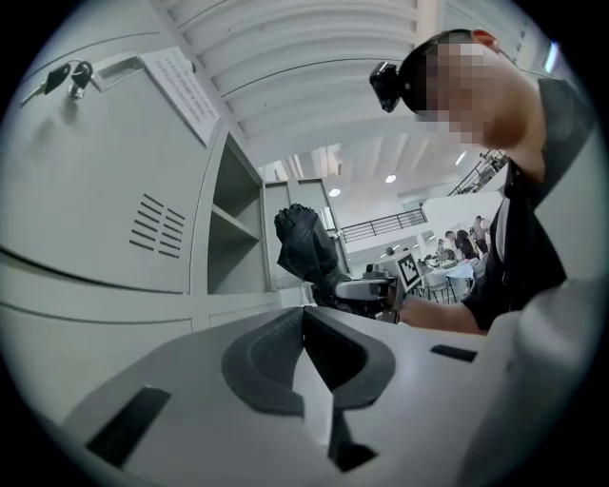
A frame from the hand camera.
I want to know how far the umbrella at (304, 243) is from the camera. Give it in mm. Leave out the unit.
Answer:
228
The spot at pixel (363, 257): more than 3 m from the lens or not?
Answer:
Yes.
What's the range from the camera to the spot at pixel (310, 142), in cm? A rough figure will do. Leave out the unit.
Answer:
121
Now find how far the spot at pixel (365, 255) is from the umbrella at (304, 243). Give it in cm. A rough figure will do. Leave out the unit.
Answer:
692
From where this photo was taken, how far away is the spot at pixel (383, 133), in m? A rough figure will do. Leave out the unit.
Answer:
1.16
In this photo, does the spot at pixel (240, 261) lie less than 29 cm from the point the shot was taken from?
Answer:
No.
